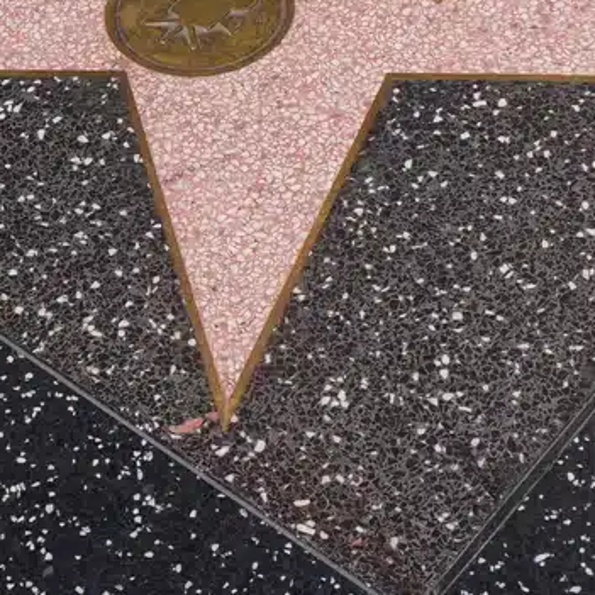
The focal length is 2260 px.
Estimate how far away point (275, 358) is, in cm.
149.5
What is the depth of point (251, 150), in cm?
159.5
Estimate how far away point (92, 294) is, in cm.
153.6
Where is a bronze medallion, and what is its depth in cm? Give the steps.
Position in the image: (199, 12)
Edges: (107, 19), (294, 4)
Apparent size = √((294 - 107)² + (19 - 4)²) = 188 px
Physical size ≈ 14.0 cm
Depth = focal length · physical size / apparent size = 2260 · 14.0 / 188 = 168.3 cm
